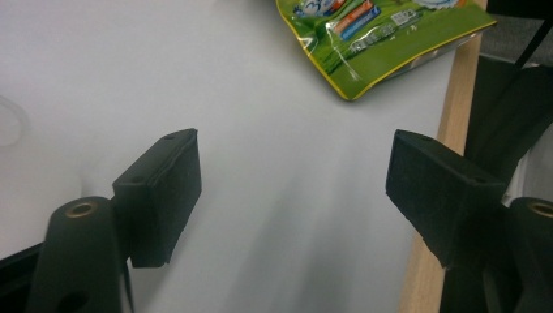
### please estimate depth for the pouch located at (384, 39)
Use mm. If it isn't there, say "n/a".
168

### Tell me the distance between the surface at (334, 166) and the wooden lip located at (450, 123). Use mm. If it isn't there, say "n/a".
75

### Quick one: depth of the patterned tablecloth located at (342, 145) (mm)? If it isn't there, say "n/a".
n/a

